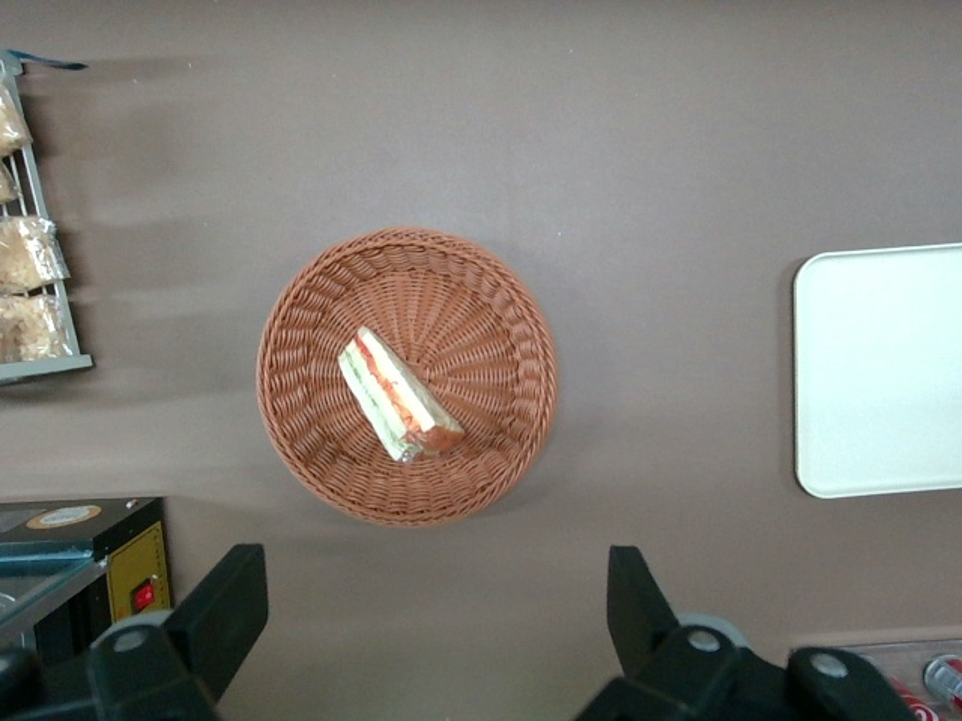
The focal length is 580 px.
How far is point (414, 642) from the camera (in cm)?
65.4
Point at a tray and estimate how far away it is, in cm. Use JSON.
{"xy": [877, 311], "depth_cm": 61.4}
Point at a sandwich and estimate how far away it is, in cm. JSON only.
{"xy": [412, 427], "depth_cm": 50.9}
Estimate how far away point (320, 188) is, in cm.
60.0
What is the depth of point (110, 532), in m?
0.539
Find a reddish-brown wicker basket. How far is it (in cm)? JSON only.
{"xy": [445, 304], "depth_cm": 60.4}
